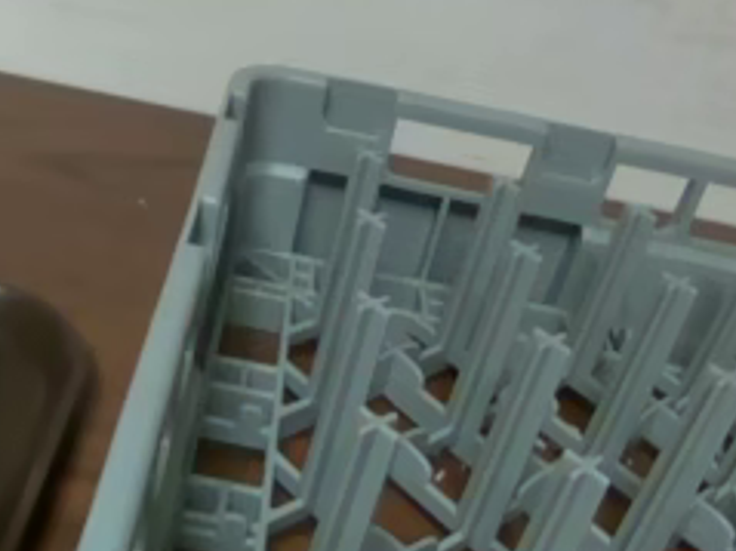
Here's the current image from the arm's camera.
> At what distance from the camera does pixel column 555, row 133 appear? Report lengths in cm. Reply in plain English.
Approximately 40.4cm.
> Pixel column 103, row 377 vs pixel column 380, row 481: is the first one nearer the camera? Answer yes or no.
no
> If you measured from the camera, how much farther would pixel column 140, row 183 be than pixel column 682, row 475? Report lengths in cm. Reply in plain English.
I'd say 18.6cm.
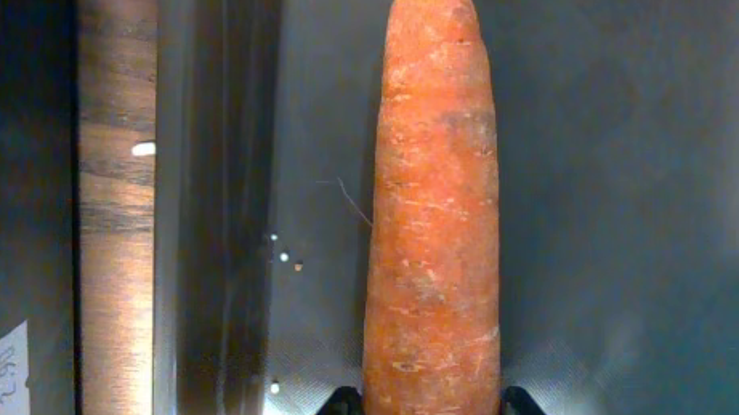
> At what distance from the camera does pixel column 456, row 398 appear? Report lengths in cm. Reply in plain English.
Approximately 7.7cm.
